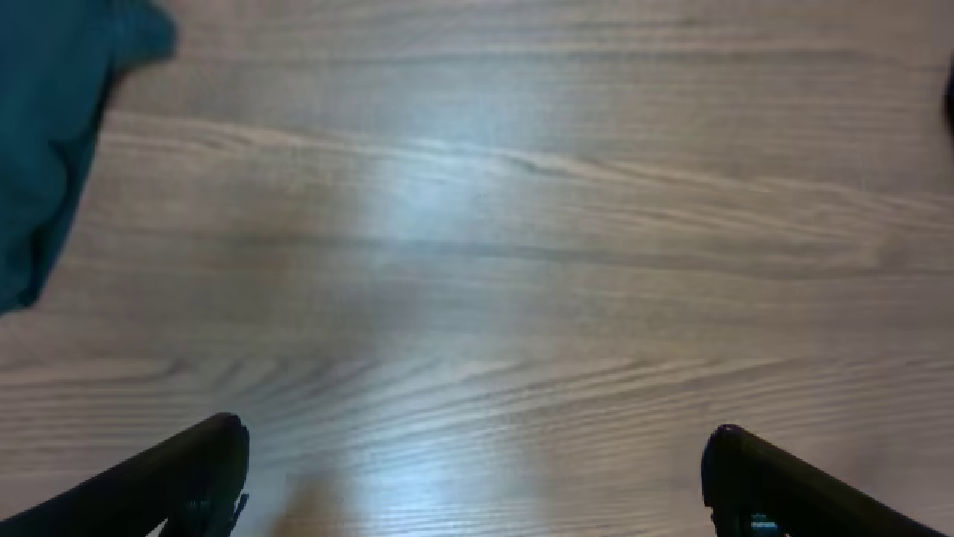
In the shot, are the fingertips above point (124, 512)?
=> yes
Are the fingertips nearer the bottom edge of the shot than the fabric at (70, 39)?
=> yes
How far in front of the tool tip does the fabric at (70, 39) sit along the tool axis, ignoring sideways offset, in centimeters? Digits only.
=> 22.1
